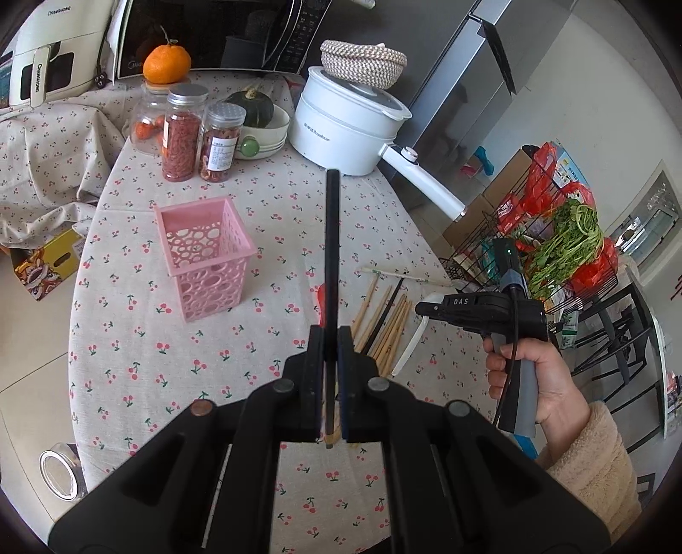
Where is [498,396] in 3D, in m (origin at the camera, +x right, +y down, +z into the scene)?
(0.171, 0.129, 0.201)

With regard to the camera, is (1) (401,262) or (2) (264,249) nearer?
(2) (264,249)

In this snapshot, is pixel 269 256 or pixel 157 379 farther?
pixel 269 256

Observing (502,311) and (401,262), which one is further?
(401,262)

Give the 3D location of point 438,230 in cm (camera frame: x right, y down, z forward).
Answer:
(55.2, -19.1, 124.3)

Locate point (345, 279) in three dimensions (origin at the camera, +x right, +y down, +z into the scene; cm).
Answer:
(2.3, 1.6, 37.4)

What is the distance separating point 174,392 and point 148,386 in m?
0.028

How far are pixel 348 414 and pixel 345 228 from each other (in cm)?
39.0

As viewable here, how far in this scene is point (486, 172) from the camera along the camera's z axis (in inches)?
83.73

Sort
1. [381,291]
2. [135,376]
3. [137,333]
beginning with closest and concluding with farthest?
[135,376] → [137,333] → [381,291]

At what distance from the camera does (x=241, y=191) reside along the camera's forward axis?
0.392 m

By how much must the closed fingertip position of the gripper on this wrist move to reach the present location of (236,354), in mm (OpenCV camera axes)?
(-97, 55, 120)

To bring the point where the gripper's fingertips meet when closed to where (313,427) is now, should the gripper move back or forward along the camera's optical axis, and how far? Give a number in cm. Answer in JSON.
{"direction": "back", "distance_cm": 6.9}

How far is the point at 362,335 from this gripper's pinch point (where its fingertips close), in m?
0.209

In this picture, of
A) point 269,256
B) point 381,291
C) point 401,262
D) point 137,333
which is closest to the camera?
point 137,333

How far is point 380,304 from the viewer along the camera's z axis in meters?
0.365

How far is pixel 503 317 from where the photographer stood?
0.675 ft

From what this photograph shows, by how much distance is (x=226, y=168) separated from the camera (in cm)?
37.2

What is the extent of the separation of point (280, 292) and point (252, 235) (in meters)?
0.093

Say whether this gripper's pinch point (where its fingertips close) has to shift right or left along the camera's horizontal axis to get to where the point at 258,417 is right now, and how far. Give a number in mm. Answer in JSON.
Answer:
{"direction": "left", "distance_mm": 19}

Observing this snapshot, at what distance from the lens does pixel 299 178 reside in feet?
1.551

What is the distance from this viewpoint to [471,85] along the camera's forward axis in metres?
0.519

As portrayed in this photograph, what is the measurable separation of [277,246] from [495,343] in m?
0.299

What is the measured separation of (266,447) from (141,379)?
0.750 ft

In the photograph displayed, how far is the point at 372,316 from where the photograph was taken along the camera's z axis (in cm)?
35.1

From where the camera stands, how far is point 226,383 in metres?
0.228

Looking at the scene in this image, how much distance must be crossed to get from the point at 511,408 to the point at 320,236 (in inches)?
13.70
